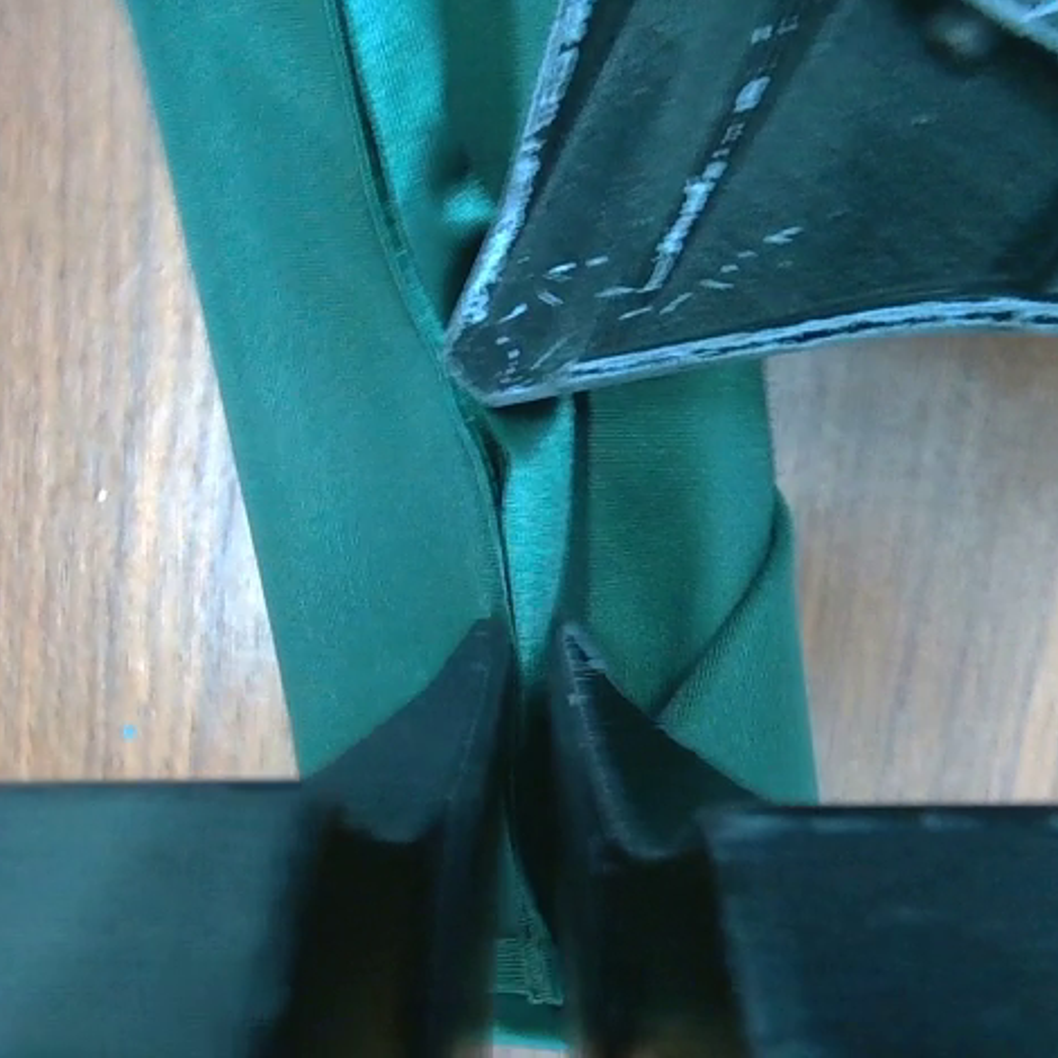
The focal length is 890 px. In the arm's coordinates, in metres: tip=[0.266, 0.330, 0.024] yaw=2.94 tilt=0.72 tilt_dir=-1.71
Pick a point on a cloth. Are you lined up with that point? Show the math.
Cloth: pixel (343, 113)
Where the gripper would land, going straight down: (529, 618)
Offset right in the picture ≈ -0.030 m
Offset up in the picture ≈ 0.086 m
Picture right, in the arm's axes = (cos(yaw), sin(yaw)) = (cos(2.94), sin(2.94)) = (-0.980, 0.200)
Picture up, in the arm's axes = (-sin(yaw), cos(yaw)) = (-0.200, -0.980)
Move = offset right × picture right + offset up × picture up = -0.030 × (-0.980, 0.200) + 0.086 × (-0.200, -0.980) = (0.012, -0.090) m
Goal = tip + move = (0.266, 0.330) + (0.012, -0.090) = (0.278, 0.240) m
Length of the move = √(0.012² + (-0.090)²) = 0.091 m
Lined up (within 0.02 m)? 0.091 ≥ 0.02, so no
